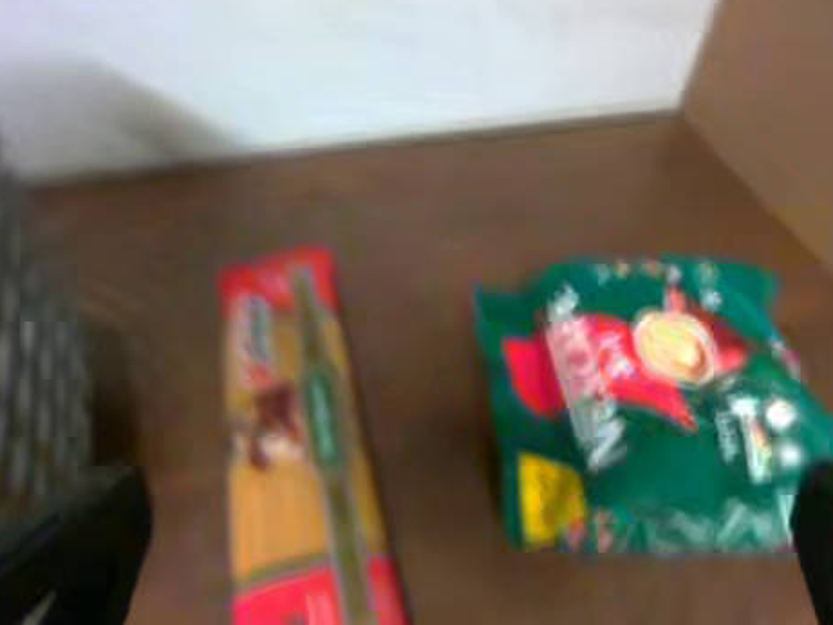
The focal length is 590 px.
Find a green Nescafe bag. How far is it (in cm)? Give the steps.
Location: (645, 400)
Endpoints: (492, 418), (815, 398)
Size in the image = sqrt((815 - 492)^2 + (418 - 398)^2) = 324 px
Actual size: about 20.7 cm
Depth = focal length * actual size / size in the image = 590 * 20.7 / 324 = 37.7 cm
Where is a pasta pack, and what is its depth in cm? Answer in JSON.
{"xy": [293, 447], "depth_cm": 36.1}
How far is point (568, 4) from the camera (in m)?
0.587
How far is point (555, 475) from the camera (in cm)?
35.0
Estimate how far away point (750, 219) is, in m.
0.606
